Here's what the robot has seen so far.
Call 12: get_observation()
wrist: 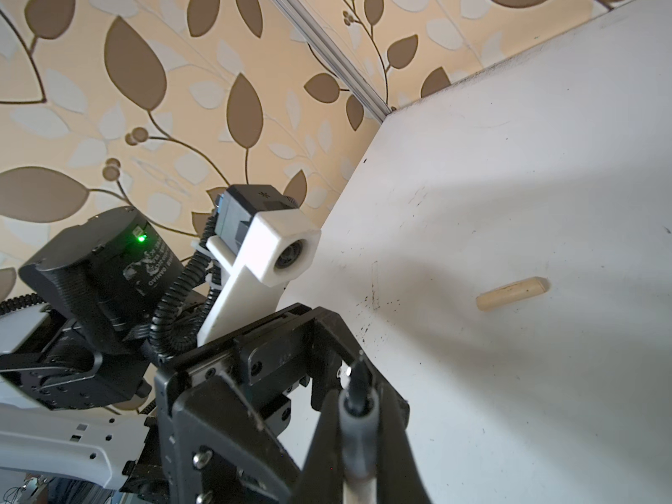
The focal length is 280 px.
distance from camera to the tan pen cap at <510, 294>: 24.4 cm
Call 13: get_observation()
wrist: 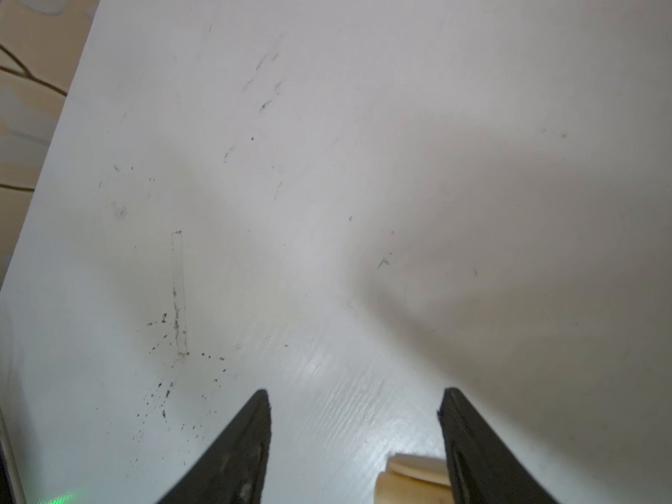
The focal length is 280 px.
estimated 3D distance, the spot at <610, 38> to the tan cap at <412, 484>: 18.3 cm
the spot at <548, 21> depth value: 10.9 cm
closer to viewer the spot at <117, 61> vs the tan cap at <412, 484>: The tan cap at <412, 484>
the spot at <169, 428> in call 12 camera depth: 14.1 cm
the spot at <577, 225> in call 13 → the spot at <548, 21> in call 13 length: 8.1 cm
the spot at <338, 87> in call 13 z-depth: 16.0 cm
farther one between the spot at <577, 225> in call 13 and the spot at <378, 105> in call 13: The spot at <378, 105> in call 13
